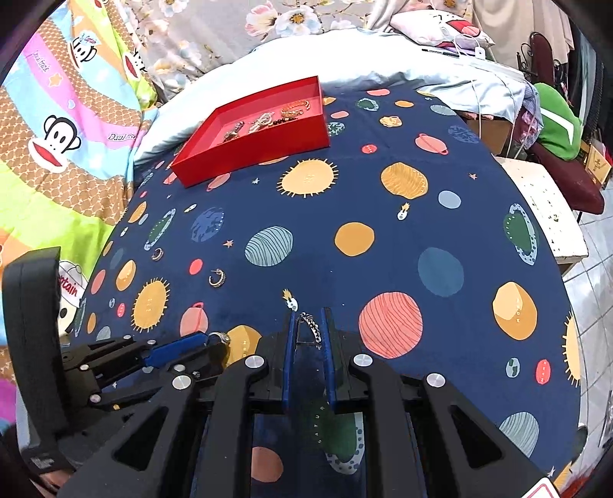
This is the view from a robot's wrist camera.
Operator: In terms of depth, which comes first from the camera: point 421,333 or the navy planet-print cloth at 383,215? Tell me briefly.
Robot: That would be point 421,333.
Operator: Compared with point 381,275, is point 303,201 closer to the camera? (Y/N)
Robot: N
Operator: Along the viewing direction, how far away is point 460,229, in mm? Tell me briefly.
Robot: Its depth is about 178 millimetres.
